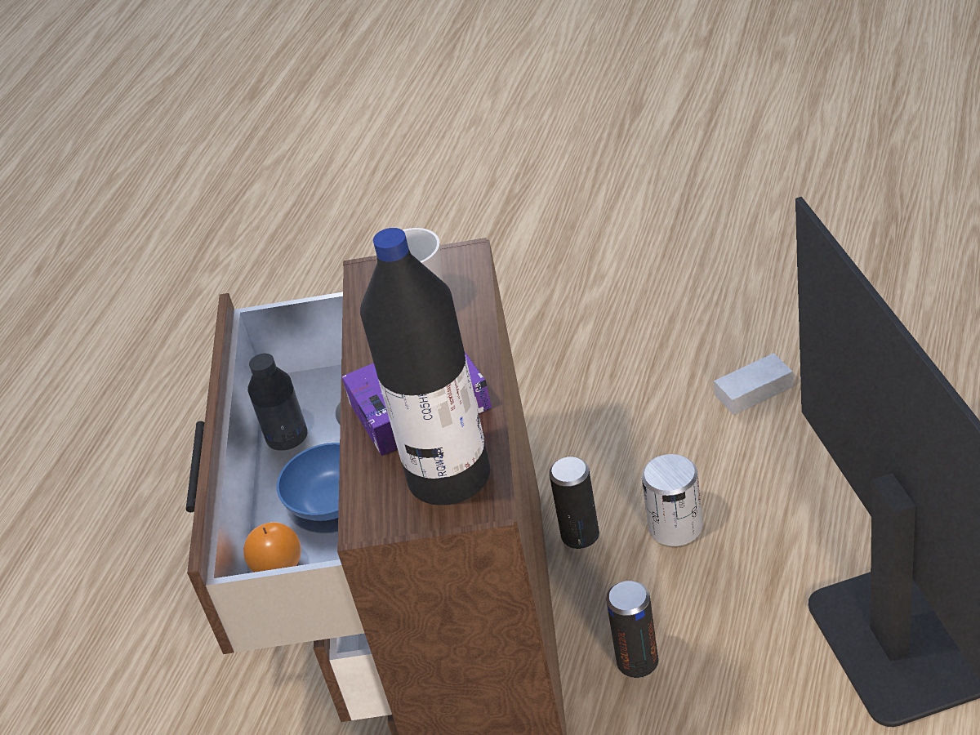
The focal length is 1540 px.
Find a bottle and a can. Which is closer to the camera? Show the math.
Bottle: at (423, 375), depth ≈ 144.8 cm
Can: at (672, 500), depth ≈ 200.9 cm
Comparison: 144.8 < 200.9
Answer: bottle
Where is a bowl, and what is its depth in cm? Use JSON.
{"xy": [312, 483], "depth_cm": 182.3}
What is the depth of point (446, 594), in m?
1.597
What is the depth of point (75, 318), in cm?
266.5
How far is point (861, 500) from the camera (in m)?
1.881
